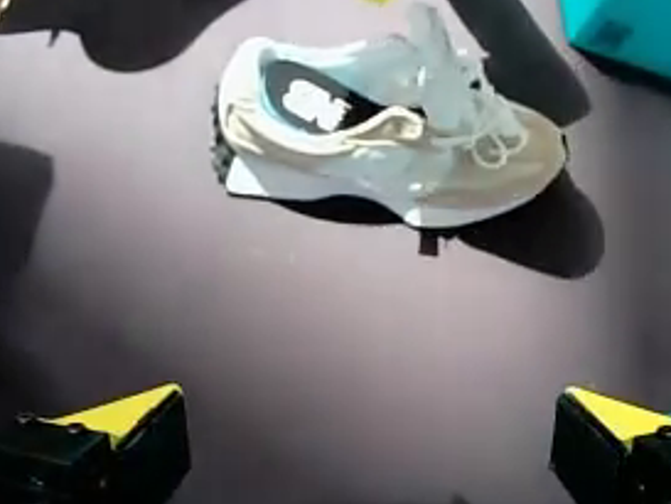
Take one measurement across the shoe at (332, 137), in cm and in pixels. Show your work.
True size ≈ 21.8 cm
Opposite edges: (234, 158), (509, 101)
Size in the image = √((509 − 234)² + (158 − 101)²) = 281 px
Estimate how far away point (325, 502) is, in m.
0.326
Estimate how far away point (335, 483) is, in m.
0.333
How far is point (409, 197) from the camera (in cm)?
40.3
